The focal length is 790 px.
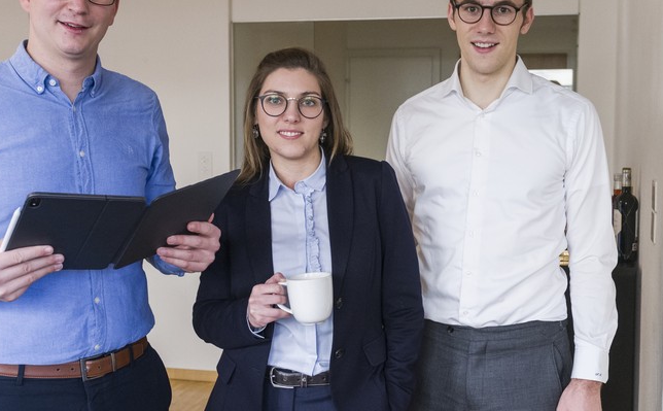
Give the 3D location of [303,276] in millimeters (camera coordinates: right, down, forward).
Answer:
(-57, 142, 1580)

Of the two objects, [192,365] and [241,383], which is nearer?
[241,383]

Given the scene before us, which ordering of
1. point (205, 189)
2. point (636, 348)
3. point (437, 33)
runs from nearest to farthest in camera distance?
point (205, 189)
point (636, 348)
point (437, 33)

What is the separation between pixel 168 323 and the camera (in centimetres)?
527

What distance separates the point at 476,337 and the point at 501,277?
0.50 feet

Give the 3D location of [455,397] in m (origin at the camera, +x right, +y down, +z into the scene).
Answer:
(0.29, 0.45, 1.88)

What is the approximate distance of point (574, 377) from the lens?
1.84 m

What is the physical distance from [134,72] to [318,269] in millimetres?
3773

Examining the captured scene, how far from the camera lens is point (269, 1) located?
16.3 ft

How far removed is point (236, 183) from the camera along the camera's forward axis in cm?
182

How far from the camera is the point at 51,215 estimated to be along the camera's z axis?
1.32m

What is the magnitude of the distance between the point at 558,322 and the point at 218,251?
82 cm

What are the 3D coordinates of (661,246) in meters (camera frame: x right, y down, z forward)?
(0.95, 0.12, 2.32)

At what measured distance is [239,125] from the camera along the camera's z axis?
5096mm

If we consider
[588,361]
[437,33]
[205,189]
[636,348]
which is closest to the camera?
[205,189]

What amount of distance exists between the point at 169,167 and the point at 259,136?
281 mm

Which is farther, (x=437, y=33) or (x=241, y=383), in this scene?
(x=437, y=33)

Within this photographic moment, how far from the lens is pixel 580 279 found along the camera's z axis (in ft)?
6.12

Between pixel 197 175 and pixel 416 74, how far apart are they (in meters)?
1.54

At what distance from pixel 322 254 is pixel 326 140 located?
28 centimetres

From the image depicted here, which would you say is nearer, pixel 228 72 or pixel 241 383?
pixel 241 383

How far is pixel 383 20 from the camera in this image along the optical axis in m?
4.86

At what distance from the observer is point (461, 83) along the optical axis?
6.53ft
